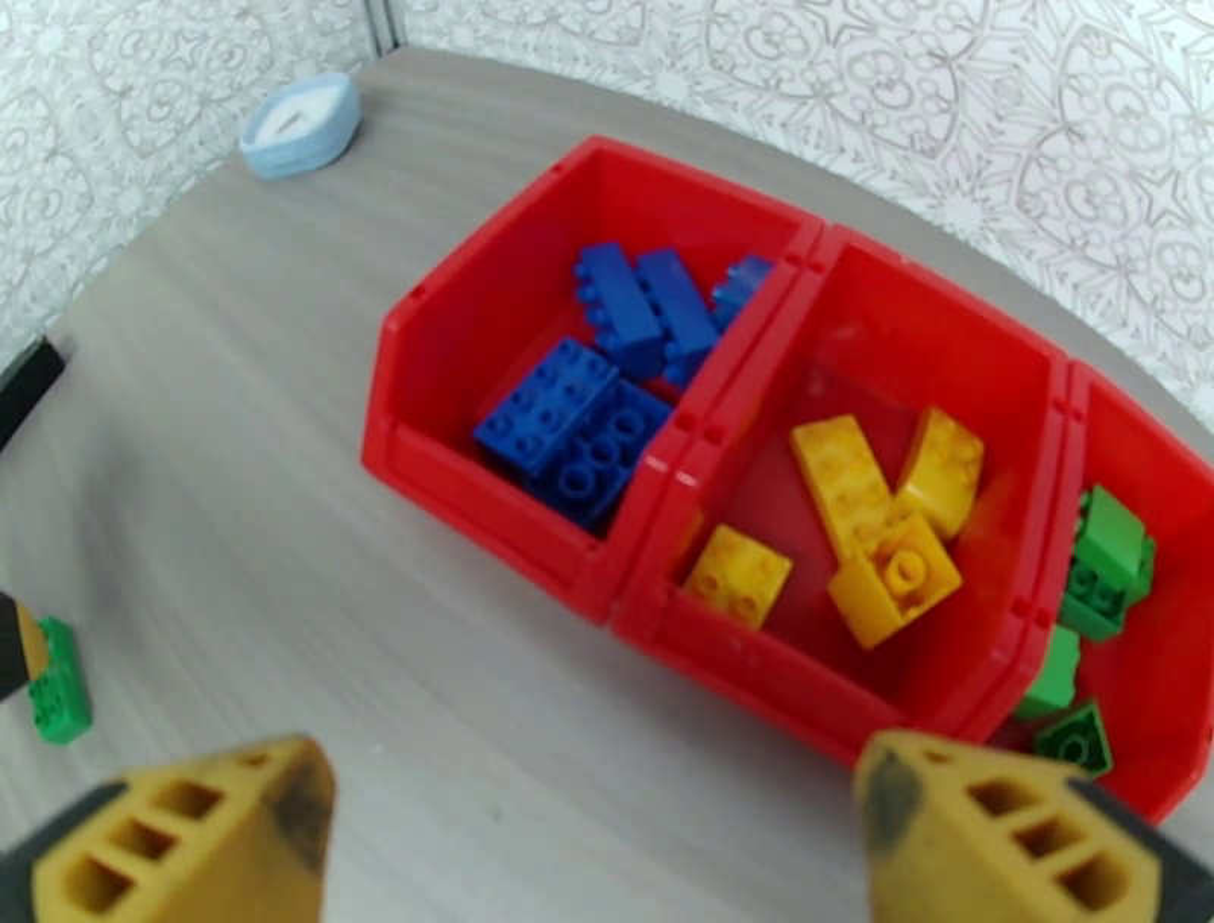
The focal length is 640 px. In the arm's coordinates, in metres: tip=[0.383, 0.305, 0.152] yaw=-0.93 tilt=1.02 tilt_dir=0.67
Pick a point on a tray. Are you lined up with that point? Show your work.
Tray: at (486, 489)
Where the gripper would land if lowered straight down: (630, 796)
Gap right in the image ≈ -0.049 m
Gap up in the image ≈ 0.104 m
Image right, in the arm's axes = (cos(yaw), sin(yaw)) = (cos(-0.93), sin(-0.93)) = (0.598, -0.802)
Image up, in the arm's axes = (-sin(yaw), cos(yaw)) = (0.802, 0.598)
Move = gap right × image right + gap up × image up = -0.049 × (0.598, -0.802) + 0.104 × (0.802, 0.598) = (0.054, 0.101) m
New position = tip + move = (0.383, 0.305) + (0.054, 0.101) = (0.437, 0.406) m
Distance to move = √(0.054² + 0.101²) = 0.115 m
Lined up (within 0.02 m)? 0.115 ≥ 0.02, so no
